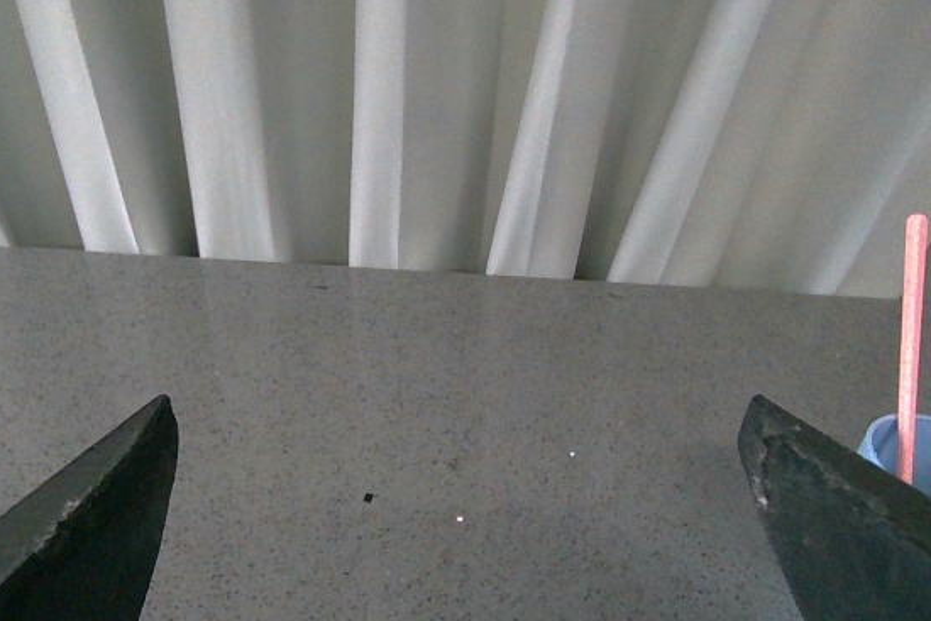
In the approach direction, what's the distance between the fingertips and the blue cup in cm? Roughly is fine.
19 centimetres
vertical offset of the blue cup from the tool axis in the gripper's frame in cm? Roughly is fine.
down 19 centimetres
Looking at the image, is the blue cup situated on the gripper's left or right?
right
